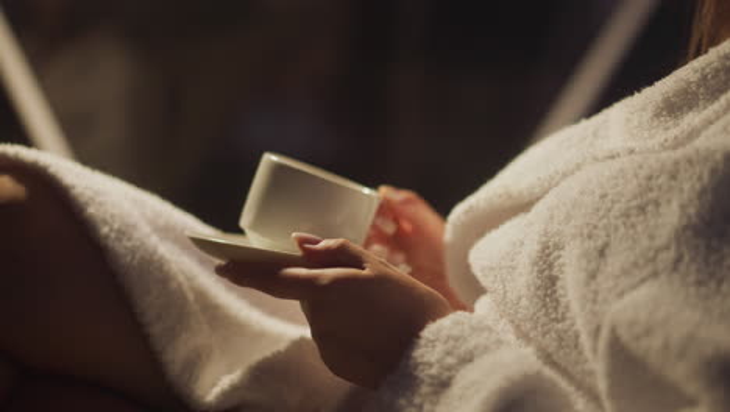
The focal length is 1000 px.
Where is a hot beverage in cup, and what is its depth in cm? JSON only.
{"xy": [304, 205], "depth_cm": 69.9}
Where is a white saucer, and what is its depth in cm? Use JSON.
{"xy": [240, 248], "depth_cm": 60.5}
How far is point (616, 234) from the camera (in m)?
0.621
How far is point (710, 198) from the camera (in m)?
0.596
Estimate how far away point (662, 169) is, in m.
0.620
